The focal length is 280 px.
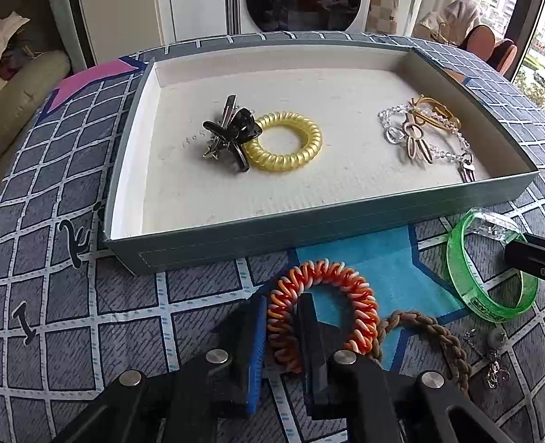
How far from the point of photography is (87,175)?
181 mm

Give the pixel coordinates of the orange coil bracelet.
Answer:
(322, 314)

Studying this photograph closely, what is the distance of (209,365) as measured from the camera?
0.074 meters

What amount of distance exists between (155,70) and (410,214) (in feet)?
0.826

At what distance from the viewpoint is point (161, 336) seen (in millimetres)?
118

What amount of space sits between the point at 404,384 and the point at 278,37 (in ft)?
1.286

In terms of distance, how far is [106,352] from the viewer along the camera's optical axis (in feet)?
0.366

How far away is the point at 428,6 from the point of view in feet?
2.611

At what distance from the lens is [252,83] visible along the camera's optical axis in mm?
243

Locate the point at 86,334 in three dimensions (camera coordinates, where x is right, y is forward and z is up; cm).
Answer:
(-9.8, 11.6, -5.8)

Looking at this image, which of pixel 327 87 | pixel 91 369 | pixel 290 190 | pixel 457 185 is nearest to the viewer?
pixel 91 369

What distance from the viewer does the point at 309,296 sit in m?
0.115

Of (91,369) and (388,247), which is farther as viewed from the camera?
(388,247)

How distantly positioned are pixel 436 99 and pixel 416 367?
263 millimetres

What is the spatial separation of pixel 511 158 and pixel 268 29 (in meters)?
1.157

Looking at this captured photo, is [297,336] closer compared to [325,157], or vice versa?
[297,336]

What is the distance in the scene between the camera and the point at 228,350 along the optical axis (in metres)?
0.085

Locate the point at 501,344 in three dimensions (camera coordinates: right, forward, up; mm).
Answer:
(123, 104, -65)
